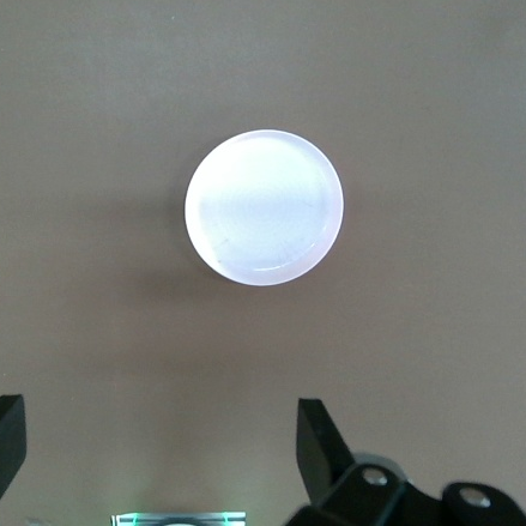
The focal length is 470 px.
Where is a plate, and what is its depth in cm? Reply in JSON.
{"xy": [263, 201], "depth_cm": 55.3}
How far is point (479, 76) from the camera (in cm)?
52.2
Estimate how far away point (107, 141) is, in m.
0.540
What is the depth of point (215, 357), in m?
0.610
